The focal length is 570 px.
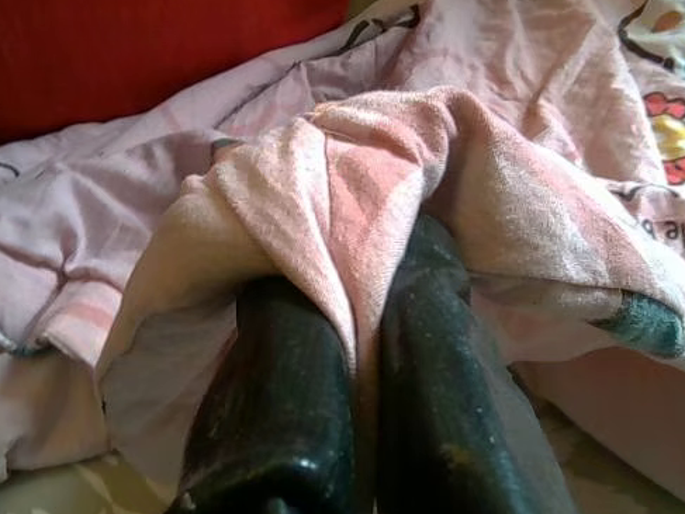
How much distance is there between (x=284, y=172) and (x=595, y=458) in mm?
332

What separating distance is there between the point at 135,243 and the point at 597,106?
1.439 ft

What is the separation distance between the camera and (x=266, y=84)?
55.3 cm

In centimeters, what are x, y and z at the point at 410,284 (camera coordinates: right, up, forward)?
(0.8, -0.4, 7.2)

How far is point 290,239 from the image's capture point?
7.0 centimetres

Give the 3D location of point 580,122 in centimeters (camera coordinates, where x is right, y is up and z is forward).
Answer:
(22.2, 12.6, 53.2)

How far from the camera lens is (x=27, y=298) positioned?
33.4cm

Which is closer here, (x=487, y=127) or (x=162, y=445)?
(x=487, y=127)

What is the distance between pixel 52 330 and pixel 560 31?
1.901ft

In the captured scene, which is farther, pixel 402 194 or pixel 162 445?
pixel 162 445

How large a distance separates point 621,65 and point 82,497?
60.3 cm

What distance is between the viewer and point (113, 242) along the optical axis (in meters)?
0.36

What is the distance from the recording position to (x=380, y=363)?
0.223 feet

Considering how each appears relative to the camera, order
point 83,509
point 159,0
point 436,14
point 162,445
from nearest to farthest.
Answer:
1. point 162,445
2. point 83,509
3. point 159,0
4. point 436,14

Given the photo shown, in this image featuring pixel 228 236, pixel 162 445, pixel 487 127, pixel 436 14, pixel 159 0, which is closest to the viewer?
pixel 228 236

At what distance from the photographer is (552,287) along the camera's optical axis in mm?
94

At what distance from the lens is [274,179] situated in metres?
0.08

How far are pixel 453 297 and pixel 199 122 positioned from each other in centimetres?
44.6

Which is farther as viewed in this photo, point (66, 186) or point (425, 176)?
point (66, 186)

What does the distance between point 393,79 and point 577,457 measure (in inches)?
14.61

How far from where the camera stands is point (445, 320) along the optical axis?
65 mm

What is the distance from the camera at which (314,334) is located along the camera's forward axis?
61 millimetres

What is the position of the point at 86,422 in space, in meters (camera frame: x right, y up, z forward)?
(-0.153, -0.099, 0.334)
